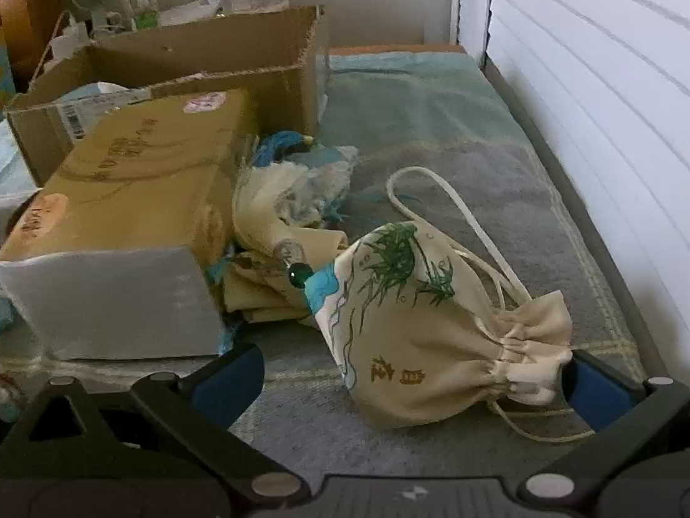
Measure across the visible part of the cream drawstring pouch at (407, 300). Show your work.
Physical size ≈ 6.9 cm
Opposite edges: (350, 245), (508, 398)
Apparent size = √((508 - 350)² + (398 - 245)²) = 220 px
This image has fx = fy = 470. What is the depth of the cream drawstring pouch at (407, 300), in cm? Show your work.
Depth = focal length · physical size / apparent size = 470 · 6.9 / 220 = 14.7 cm
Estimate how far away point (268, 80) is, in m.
0.231
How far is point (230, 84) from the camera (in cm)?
22.8
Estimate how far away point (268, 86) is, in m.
0.233
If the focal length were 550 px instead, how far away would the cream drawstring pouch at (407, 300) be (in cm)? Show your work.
Depth = focal length · physical size / apparent size = 550 · 6.9 / 220 = 17.2 cm
